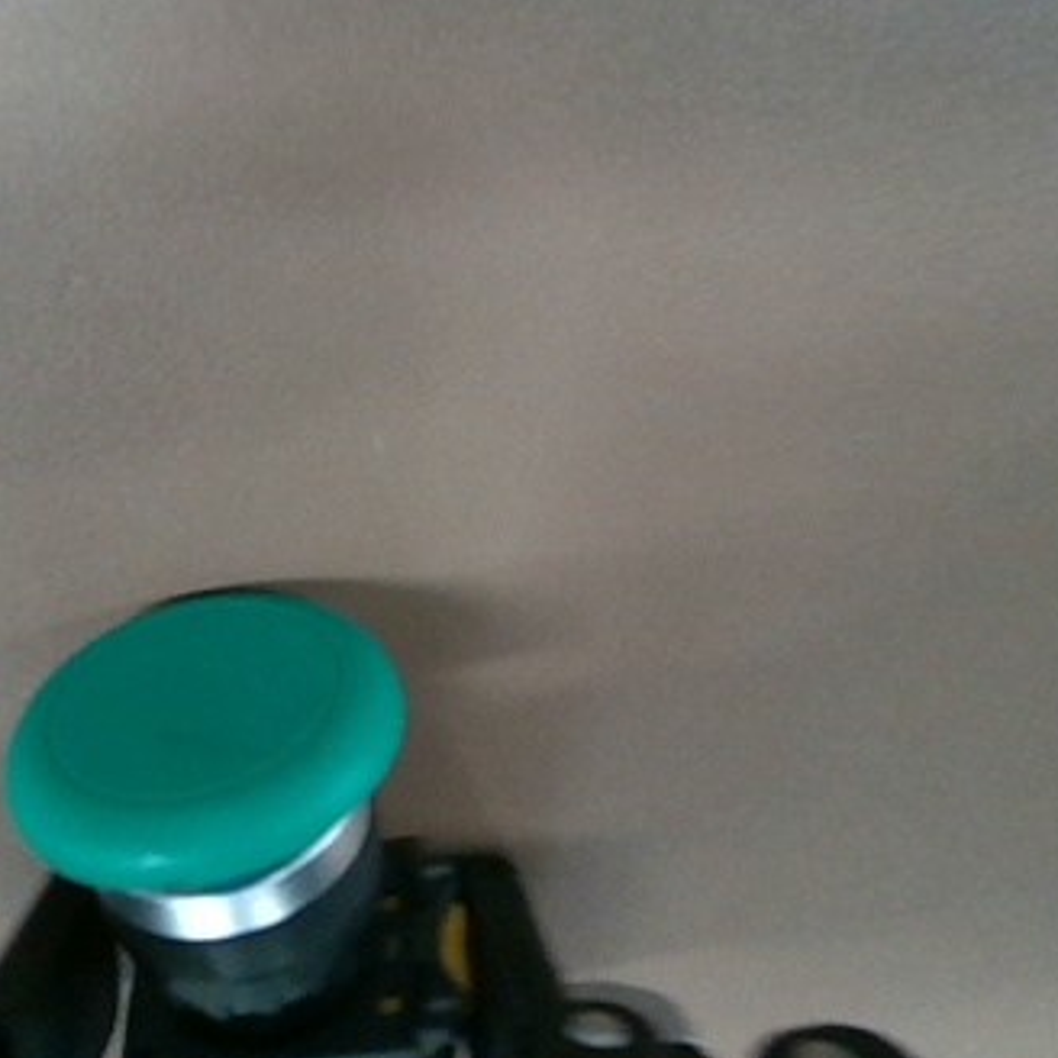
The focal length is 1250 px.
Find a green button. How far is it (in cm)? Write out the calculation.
Pixel: (224, 724)
Edges: (21, 835), (382, 654)
Span in pixels = sqrt((382 - 21)**2 + (835 - 654)**2) = 404 px
Real span ~ 3.8 cm
Depth = focal length * real span / span in pixels = 1250 * 3.8 / 404 = 11.8 cm
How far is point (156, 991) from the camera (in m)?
0.133
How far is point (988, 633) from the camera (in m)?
0.136
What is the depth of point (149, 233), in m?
0.119
